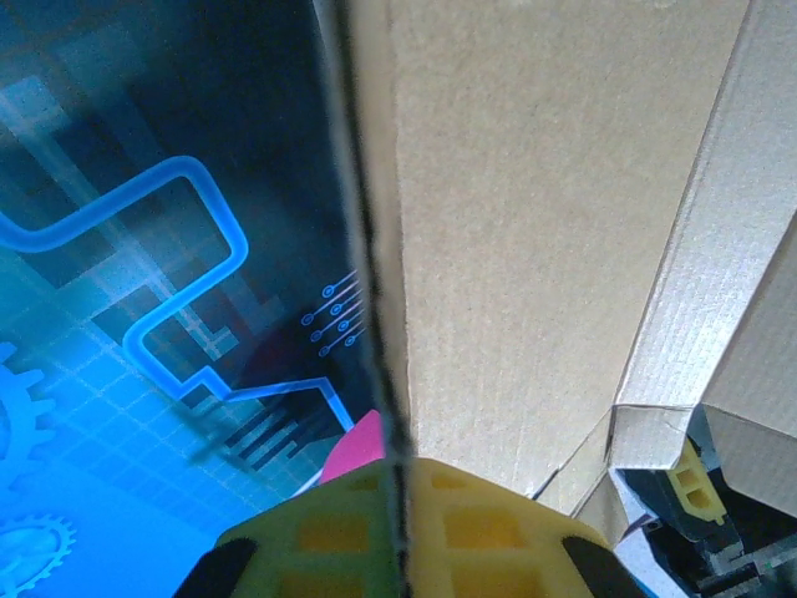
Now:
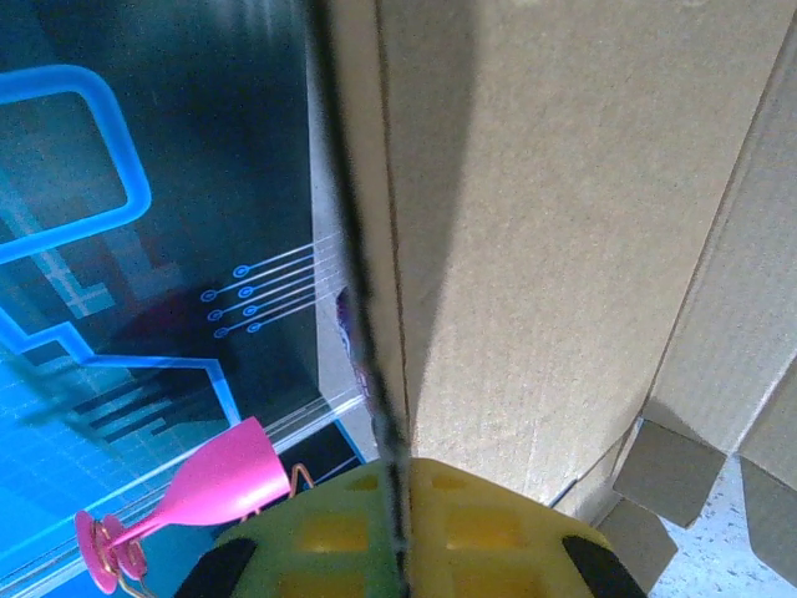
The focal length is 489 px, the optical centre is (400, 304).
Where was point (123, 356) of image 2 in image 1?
[253, 388]
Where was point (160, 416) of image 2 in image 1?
[291, 439]
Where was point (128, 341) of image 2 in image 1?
[254, 374]
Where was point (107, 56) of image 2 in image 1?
[198, 142]
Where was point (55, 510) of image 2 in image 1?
hidden
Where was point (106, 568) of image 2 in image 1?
hidden
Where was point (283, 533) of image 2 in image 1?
on the gripper
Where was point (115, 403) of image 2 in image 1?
[254, 432]
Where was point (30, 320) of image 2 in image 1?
[181, 369]
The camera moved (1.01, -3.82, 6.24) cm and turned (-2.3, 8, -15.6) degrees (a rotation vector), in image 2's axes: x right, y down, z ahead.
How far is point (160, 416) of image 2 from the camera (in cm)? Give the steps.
In image 1: (291, 439)
Lens distortion: small
With the camera's turn undone = (291, 439) rotated by (2.3, -8, 15.6) degrees = (187, 379)
Disparity in y = 379 - 416 = -37 px
Pixels from centre = 379 - 304 = 75 px
Depth = (focal length * move down - pixels from centre * move ahead) / disparity = (489 * (-3.82) - 75 * 6.24) / (-37) = (-1867.98 - 468) / (-37) = -2335.98 / (-37) = 63.1 cm
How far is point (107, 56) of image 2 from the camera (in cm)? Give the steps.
In image 1: (198, 142)
Lens distortion: small
With the camera's turn undone = (198, 142) rotated by (2.3, -8, 15.6) degrees = (169, 46)
Disparity in x = 169 - 107 = 62 px
Pixels from centre = 169 - 400 = -231 px
Depth = (focal length * move right - pixels from centre * move ahead) / disparity = (489 * 1.01 - (-231) * 6.24) / 62 = (493.89 - (-1441.44)) / 62 = 1935.33 / 62 = 31.2 cm
